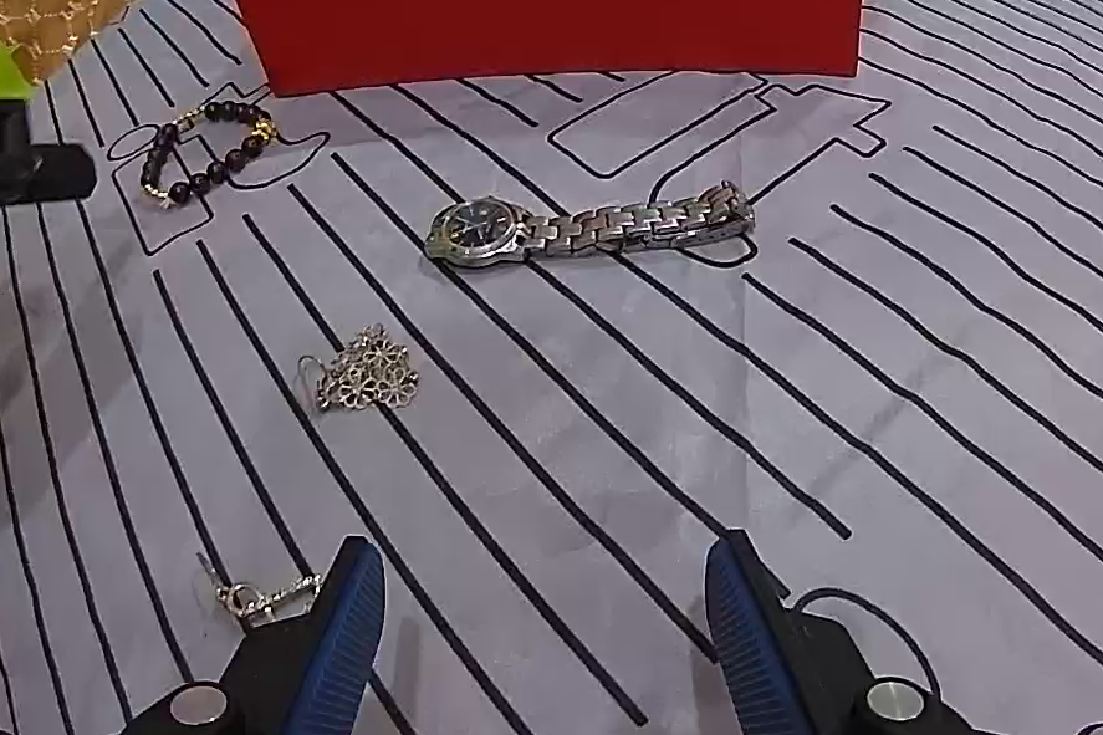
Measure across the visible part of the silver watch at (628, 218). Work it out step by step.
Actual span ≈ 9.1 cm
Edge pixels: (426, 238), (751, 206)
Span in the image = √((751 - 426)² + (238 - 206)²) = 327 px
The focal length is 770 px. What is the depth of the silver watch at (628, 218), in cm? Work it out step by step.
Distance from the camera = focal length · actual span / span in the image = 770 · 9.1 / 327 = 21.4 cm
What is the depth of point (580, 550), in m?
0.156
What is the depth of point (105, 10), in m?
0.446
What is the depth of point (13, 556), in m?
0.175
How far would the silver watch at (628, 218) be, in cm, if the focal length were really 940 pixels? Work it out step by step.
Distance from the camera = focal length · actual span / span in the image = 940 · 9.1 / 327 = 26.2 cm
